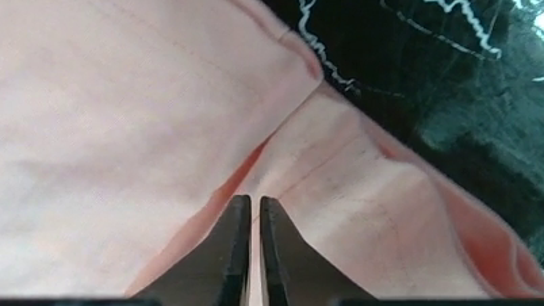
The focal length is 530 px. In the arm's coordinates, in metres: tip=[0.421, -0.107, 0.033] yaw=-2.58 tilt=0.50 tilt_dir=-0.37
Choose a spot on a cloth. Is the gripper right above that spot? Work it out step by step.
Cloth: pixel (87, 87)
Spot straight below the gripper: (269, 183)
Error right in the image: about -0.062 m
Error up in the image: about 0.024 m
Image right, in the arm's axes = (cos(yaw), sin(yaw)) = (cos(-2.58), sin(-2.58)) = (-0.846, -0.533)
Image up, in the arm's axes = (-sin(yaw), cos(yaw)) = (0.533, -0.846)
Move = error right * image right + error up * image up = -0.062 * (-0.846, -0.533) + 0.024 * (0.533, -0.846) = (0.065, 0.013) m
New position = tip + move = (0.421, -0.107) + (0.065, 0.013) = (0.486, -0.094) m
Distance to move = sqrt(0.065^2 + 0.013^2) = 0.066 m
Lined up (within 0.02 m)? 0.066 >= 0.02, so no
